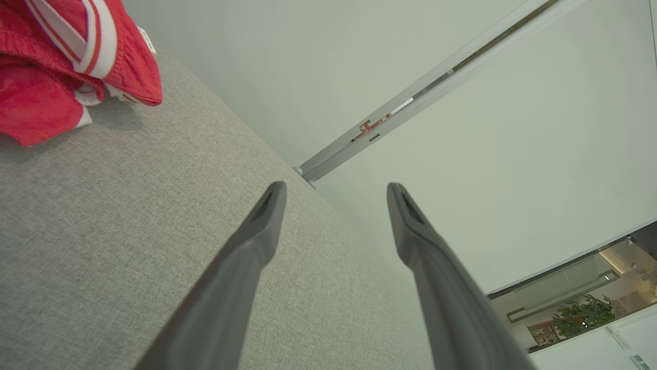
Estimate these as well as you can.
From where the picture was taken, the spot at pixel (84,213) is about 6.4 inches away.
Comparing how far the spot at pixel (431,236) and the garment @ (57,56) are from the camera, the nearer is the spot at pixel (431,236).
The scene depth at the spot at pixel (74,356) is 5.0 inches.
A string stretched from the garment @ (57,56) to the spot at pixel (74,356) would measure 7.4 inches.
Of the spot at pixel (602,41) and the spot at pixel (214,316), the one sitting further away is the spot at pixel (602,41).
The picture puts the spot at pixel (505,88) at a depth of 26.1 inches.
